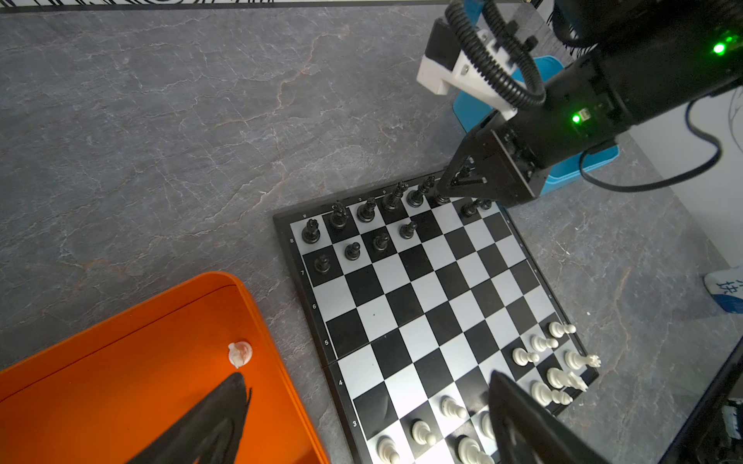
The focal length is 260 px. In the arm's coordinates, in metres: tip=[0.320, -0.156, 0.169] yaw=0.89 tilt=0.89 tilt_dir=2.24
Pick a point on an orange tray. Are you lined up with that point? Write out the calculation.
Orange tray: at (91, 398)
Going straight down, the gripper lands at: (324, 366)
Offset right in the picture ≈ -0.167 m
Offset up in the picture ≈ -0.017 m
Picture right, in the arm's axes = (cos(yaw), sin(yaw)) = (cos(0.89), sin(0.89)) = (0.629, 0.777)
Picture up, in the arm's axes = (-sin(yaw), cos(yaw)) = (-0.777, 0.629)
Move = offset right · picture right + offset up · picture up = -0.167 · (0.629, 0.777) + (-0.017) · (-0.777, 0.629) = (-0.092, -0.140) m
Target = tip + move = (0.320, -0.156) + (-0.092, -0.140) = (0.228, -0.296) m
Length of the move = √((-0.092)² + (-0.140)²) = 0.168 m
Lined up (within 0.02 m)? 0.168 ≥ 0.02, so no
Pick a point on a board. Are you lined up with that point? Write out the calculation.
Board: at (422, 314)
Going straight down, the gripper lands at: (324, 366)
Offset right in the picture ≈ 0.096 m
Offset up in the picture ≈ 0.042 m
Picture right, in the arm's axes = (cos(yaw), sin(yaw)) = (cos(0.89), sin(0.89)) = (0.629, 0.777)
Picture up, in the arm's axes = (-sin(yaw), cos(yaw)) = (-0.777, 0.629)
Move = offset right · picture right + offset up · picture up = 0.096 · (0.629, 0.777) + 0.042 · (-0.777, 0.629) = (0.028, 0.101) m
Target = tip + move = (0.320, -0.156) + (0.028, 0.101) = (0.348, -0.055) m
Length of the move = √(0.028² + 0.101²) = 0.105 m
Lined up (within 0.02 m)? 0.105 ≥ 0.02, so no
